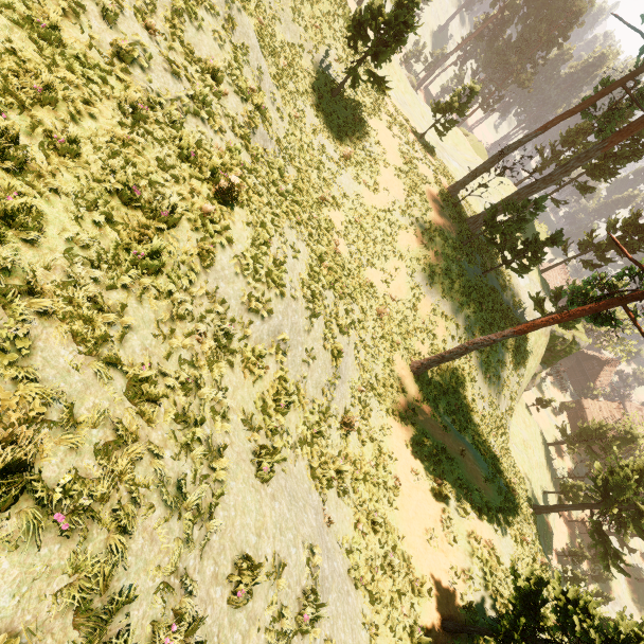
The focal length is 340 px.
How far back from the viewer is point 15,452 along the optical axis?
2555mm

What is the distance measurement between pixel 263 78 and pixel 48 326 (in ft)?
50.5

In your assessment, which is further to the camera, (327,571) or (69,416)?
(327,571)

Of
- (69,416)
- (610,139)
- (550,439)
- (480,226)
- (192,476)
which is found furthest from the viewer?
(550,439)

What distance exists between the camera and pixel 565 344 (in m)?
38.6

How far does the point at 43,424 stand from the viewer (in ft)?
10.0

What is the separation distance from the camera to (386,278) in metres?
21.6

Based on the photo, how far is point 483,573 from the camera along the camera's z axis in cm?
1277

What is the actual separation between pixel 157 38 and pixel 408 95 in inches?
1748

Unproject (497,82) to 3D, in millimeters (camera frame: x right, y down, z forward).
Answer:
(36517, -49981, 69903)

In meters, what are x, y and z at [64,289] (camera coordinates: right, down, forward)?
(-3.00, -0.38, 3.94)

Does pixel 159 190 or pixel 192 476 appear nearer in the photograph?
pixel 192 476

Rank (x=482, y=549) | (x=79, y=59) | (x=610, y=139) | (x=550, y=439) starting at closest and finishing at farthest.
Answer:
(x=79, y=59), (x=482, y=549), (x=610, y=139), (x=550, y=439)

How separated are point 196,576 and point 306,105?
79.3ft

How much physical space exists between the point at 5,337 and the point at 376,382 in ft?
49.4

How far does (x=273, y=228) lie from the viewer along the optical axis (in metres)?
10.4

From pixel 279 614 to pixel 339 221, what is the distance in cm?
1836

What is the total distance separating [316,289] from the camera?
11838 mm

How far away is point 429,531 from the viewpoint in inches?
520

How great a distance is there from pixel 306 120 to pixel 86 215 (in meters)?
19.0

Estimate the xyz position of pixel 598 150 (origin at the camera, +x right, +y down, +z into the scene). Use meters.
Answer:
(20.12, -12.43, 24.44)

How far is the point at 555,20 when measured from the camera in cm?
5855
